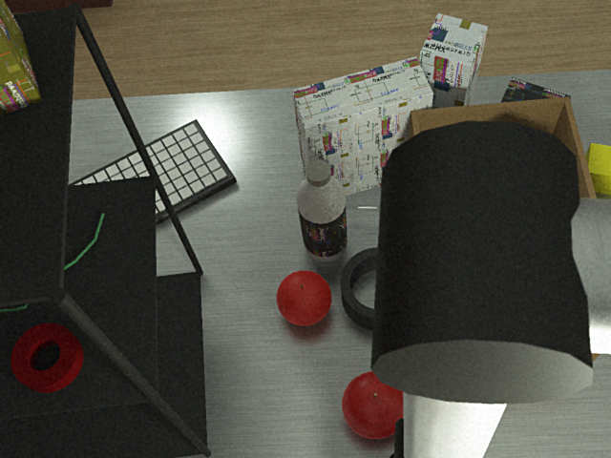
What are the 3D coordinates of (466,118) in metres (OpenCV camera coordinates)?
(0.207, -0.142, 0.977)

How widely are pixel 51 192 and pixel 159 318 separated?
1.738ft

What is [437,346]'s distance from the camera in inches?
11.22

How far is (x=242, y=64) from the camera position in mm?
2077

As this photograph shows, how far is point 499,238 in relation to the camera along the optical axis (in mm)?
292

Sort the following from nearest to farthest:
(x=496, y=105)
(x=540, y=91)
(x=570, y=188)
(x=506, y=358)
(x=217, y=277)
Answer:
(x=506, y=358), (x=570, y=188), (x=496, y=105), (x=217, y=277), (x=540, y=91)

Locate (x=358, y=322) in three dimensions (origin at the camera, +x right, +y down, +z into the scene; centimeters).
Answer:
(7.0, 12.3, 100.7)

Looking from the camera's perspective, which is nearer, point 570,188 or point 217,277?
point 570,188

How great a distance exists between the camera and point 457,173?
12.16 inches

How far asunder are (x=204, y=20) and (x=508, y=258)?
1999 mm

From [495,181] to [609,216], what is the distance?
0.054 meters

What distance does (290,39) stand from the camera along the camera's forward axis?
210.5cm

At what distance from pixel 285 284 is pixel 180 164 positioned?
28.0 centimetres

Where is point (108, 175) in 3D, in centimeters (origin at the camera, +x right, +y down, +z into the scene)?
(-29.6, -8.1, 114.1)

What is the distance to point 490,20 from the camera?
6.846 feet

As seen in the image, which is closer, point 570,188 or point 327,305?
point 570,188

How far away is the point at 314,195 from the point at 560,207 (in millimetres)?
629

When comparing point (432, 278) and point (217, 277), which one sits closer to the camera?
point (432, 278)

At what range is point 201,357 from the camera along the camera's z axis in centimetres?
100.7

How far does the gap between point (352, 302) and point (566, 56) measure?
1.327m

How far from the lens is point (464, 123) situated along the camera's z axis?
0.318m

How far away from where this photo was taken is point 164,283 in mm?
1060

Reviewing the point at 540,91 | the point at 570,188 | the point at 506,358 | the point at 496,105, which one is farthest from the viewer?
the point at 540,91
